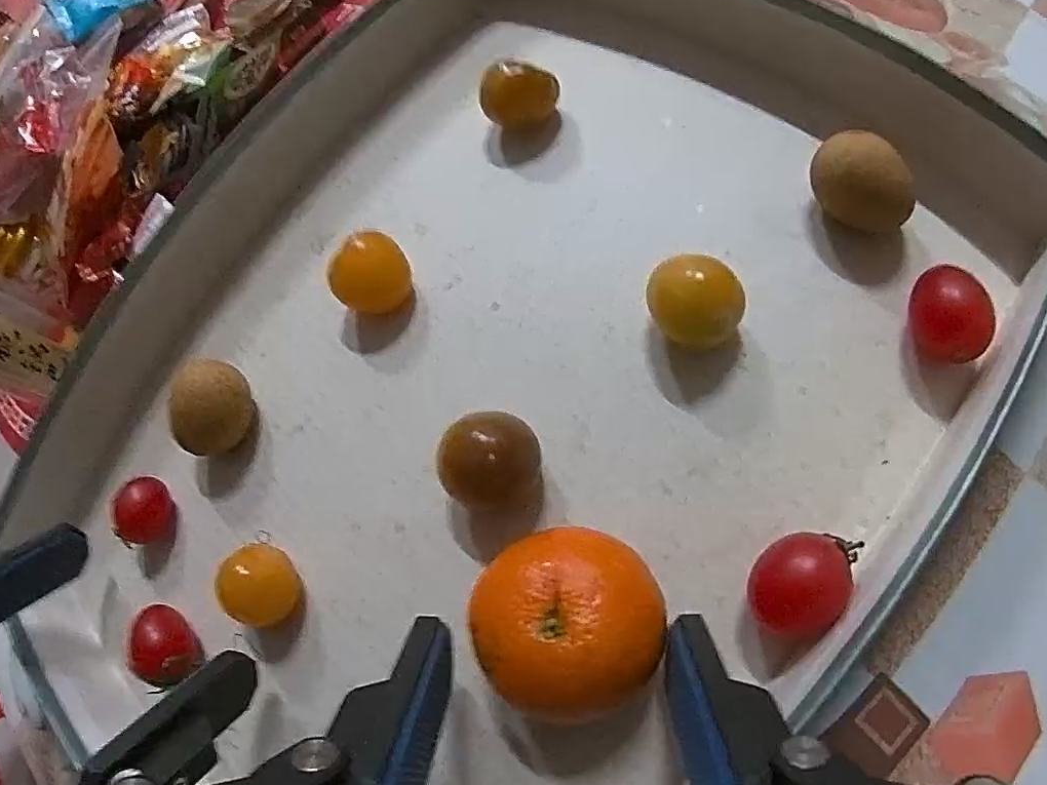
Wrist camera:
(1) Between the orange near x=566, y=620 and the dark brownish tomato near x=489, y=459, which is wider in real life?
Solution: The orange
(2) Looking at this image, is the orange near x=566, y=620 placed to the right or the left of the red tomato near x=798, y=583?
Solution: Left
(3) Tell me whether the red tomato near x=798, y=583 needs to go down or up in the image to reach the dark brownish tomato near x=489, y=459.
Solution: Up
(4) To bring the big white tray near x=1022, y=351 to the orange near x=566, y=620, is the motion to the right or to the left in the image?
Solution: Left
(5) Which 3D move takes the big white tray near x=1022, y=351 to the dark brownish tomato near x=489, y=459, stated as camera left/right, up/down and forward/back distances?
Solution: Left: 10.7 cm, down: 2.2 cm, forward: 3.0 cm
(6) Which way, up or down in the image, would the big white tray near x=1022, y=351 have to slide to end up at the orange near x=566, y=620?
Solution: Down
